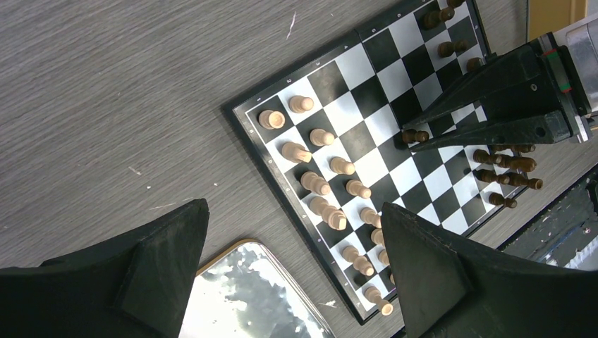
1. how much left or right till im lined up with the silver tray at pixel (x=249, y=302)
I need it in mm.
Left by 46 millimetres.
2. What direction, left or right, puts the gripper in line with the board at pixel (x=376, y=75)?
Right.
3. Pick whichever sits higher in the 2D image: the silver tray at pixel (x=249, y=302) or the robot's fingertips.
The robot's fingertips.
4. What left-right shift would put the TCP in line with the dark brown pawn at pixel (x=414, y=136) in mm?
Right by 120 millimetres.
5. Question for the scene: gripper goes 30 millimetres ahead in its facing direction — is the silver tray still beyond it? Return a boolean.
False
